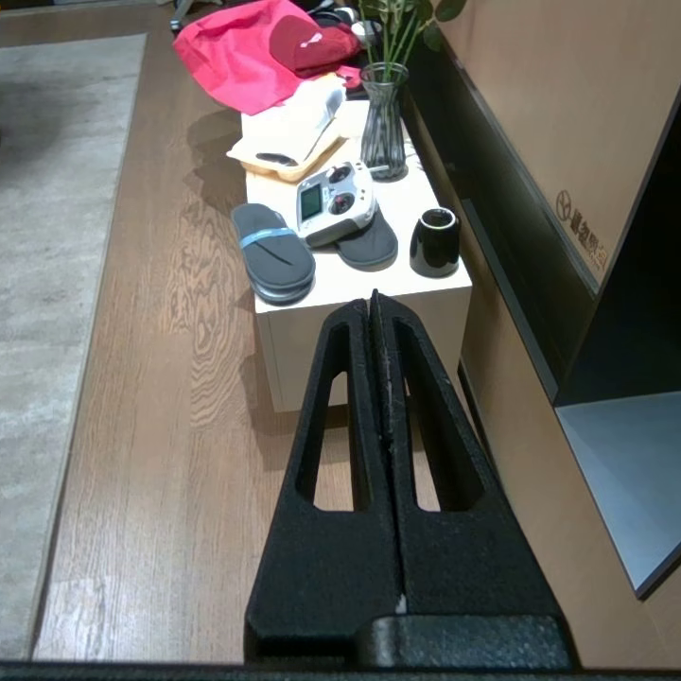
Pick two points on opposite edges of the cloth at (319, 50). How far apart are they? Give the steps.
Actual size ≈ 22.1 cm
Endpoints: (270, 39), (349, 57)
Apparent size = √((349 - 270)² + (57 - 39)²) = 81 px
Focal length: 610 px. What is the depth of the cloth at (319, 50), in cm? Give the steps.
Distance from the camera = focal length × actual size / apparent size = 610 × 22.1 / 81 = 166.4 cm
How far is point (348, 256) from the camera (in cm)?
111.0
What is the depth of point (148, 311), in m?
1.647
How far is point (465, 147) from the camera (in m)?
1.222
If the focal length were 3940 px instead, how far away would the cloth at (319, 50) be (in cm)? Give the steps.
Distance from the camera = focal length × actual size / apparent size = 3940 × 22.1 / 81 = 1075.0 cm
